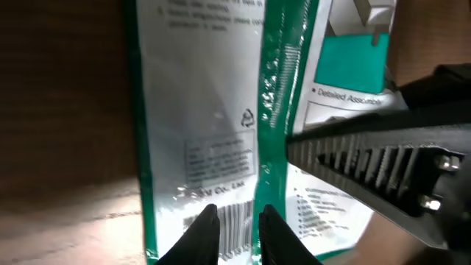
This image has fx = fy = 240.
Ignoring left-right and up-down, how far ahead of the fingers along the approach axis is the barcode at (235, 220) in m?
0.018 meters.
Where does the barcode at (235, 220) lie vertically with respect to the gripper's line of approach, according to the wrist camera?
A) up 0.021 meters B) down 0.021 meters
B)
